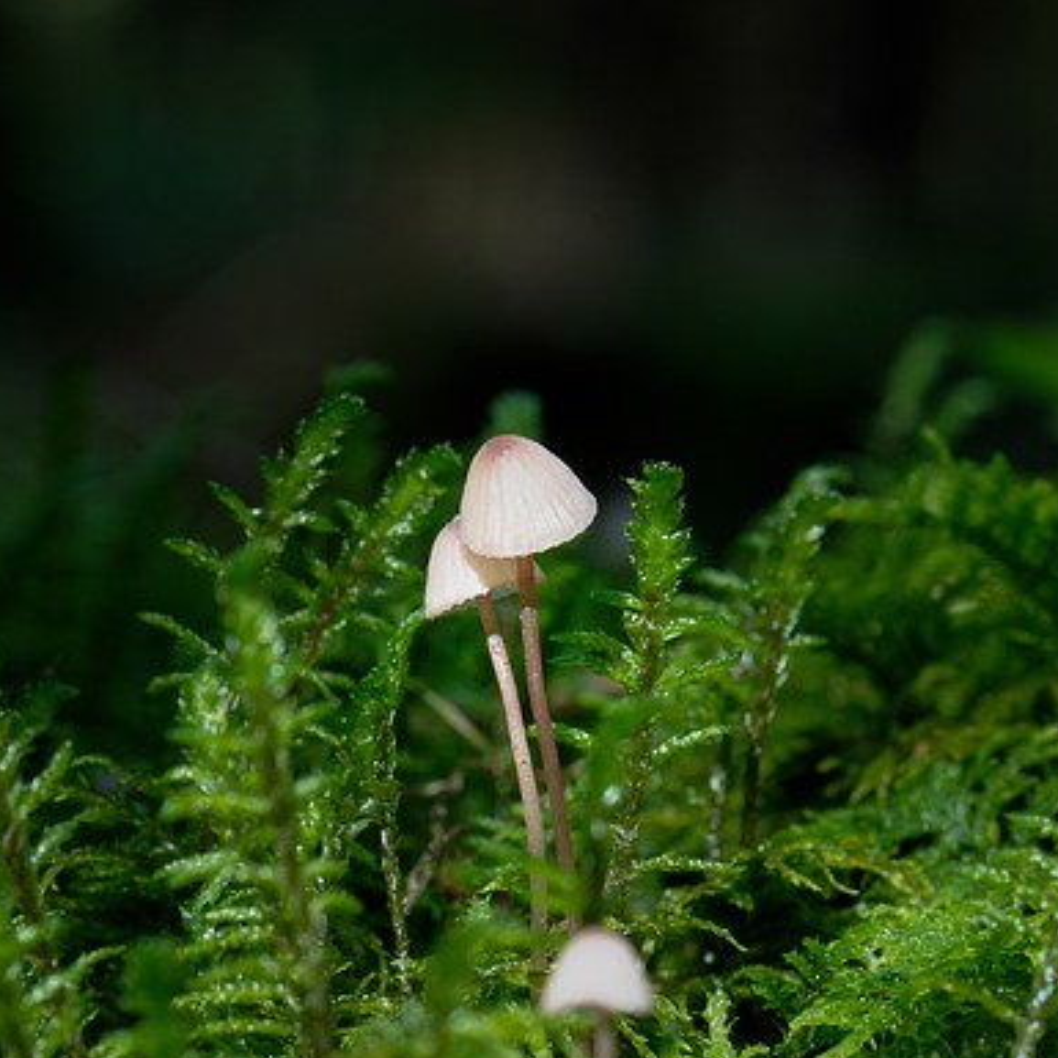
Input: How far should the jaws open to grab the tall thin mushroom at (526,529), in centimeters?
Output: 1.0 cm.
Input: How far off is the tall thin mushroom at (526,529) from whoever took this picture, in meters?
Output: 0.166 m.
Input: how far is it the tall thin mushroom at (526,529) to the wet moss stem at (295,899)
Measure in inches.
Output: 1.3 in.
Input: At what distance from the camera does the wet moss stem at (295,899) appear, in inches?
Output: 6.0 in.
